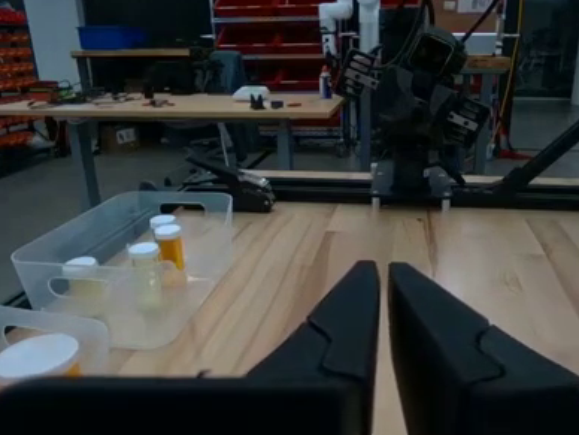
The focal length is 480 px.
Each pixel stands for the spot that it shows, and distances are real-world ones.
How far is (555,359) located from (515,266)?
0.173 metres

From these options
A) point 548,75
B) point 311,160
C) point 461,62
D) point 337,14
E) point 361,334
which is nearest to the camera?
point 361,334

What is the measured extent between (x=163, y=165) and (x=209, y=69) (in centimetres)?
108.6

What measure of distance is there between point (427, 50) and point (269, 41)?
3753 millimetres

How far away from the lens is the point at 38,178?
4273mm

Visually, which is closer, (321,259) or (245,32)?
(321,259)

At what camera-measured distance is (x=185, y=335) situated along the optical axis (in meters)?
0.454

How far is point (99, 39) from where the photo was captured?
153.61 inches

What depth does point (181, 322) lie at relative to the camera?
1.533 feet

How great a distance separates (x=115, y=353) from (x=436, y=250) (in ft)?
1.222

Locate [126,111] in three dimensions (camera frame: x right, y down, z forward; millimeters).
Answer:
(-774, -509, 2401)

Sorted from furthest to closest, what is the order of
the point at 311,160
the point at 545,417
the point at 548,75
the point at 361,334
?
1. the point at 548,75
2. the point at 311,160
3. the point at 361,334
4. the point at 545,417

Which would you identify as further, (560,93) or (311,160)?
(560,93)

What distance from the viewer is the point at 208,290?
52.4 centimetres

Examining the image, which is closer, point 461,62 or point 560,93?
point 461,62

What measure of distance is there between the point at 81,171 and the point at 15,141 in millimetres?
1967

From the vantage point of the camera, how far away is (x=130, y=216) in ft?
1.902

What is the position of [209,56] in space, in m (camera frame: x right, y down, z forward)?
(-0.526, -1.081, 3.288)

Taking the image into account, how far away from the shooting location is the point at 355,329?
0.073 m

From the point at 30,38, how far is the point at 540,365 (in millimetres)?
5169

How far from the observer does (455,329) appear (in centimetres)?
7.1

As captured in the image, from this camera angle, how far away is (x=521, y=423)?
4.5 cm

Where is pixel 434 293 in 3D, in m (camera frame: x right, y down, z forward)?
(0.026, 0.014, 0.084)
